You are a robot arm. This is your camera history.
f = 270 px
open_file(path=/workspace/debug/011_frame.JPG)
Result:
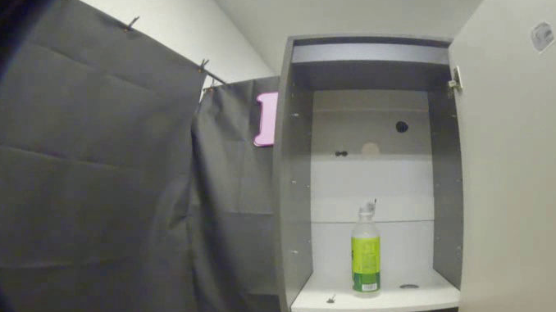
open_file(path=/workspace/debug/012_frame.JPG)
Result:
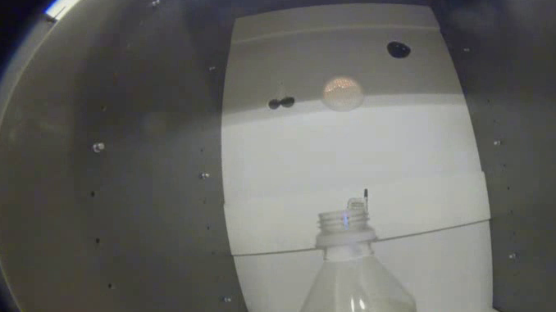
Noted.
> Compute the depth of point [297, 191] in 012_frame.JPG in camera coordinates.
33.8 cm.
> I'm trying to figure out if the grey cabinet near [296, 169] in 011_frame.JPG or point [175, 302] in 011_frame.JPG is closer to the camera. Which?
The grey cabinet near [296, 169] in 011_frame.JPG.
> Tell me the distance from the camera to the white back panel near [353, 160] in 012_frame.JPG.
33.2 cm.
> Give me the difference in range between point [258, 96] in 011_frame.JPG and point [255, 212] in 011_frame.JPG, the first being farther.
21.2 cm.
